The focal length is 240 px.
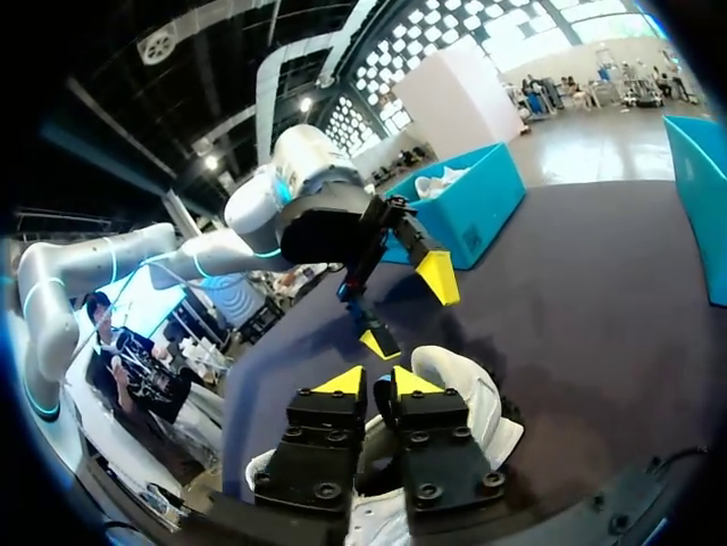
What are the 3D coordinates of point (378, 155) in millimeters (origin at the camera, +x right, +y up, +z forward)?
(-18, 3270, 5689)

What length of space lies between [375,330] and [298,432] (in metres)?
0.173

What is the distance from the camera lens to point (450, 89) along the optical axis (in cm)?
352.8

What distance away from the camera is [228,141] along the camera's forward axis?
4.473 meters

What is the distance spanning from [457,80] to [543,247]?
498.6 centimetres

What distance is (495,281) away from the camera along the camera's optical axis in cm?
33.5

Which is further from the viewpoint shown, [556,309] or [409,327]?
[409,327]

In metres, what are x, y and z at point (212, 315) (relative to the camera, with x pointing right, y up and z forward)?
(-3.223, -0.693, 3.782)

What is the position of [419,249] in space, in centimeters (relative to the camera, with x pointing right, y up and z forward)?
(3.0, 2.2, 17.4)

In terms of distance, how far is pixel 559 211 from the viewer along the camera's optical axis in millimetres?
353

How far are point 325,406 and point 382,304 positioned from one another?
0.413 metres

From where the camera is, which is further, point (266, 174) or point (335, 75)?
point (335, 75)

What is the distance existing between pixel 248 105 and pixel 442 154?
471.0cm

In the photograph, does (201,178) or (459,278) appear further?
(201,178)

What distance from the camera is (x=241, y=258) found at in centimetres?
37.6

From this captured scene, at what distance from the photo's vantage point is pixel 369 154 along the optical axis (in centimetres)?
568.3

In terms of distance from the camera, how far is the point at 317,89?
5.031 meters

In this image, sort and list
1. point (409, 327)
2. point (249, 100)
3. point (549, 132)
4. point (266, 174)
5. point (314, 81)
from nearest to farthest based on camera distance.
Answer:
point (266, 174) → point (409, 327) → point (549, 132) → point (249, 100) → point (314, 81)

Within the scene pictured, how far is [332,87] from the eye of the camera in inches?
204.55

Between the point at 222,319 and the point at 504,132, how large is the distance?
671.4 centimetres

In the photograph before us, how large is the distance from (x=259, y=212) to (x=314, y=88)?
7224 mm

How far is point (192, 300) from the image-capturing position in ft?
11.475

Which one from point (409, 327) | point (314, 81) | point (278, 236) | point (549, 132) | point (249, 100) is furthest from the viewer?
point (314, 81)
